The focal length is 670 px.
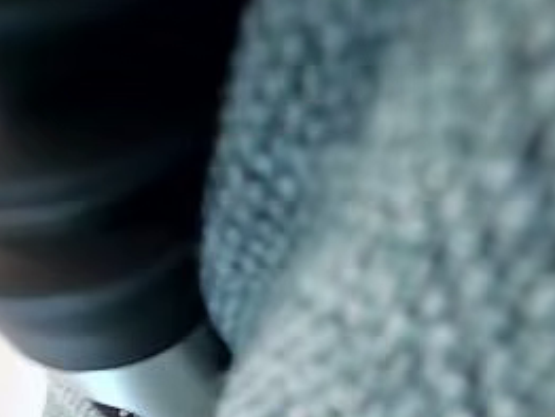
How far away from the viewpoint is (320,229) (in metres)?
0.078

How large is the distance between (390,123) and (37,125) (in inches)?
1.62

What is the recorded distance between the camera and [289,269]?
0.271 feet

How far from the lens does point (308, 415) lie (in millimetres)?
75

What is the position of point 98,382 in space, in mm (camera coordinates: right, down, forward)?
(-28, 27, 104)

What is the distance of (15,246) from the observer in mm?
97

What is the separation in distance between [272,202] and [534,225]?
0.114 feet

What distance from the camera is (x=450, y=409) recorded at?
63mm

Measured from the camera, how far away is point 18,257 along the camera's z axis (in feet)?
0.321

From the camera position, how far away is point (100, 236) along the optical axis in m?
0.097

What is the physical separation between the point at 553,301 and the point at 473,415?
0.53 inches

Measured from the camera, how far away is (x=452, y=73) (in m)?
0.064

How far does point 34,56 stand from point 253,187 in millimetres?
28

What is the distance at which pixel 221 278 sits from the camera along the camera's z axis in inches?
3.73

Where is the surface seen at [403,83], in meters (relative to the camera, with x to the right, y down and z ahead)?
(0.013, -0.012, 0.068)

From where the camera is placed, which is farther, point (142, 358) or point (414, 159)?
point (142, 358)

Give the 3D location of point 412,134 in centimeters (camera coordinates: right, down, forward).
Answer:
(1.4, -0.7, 6.8)
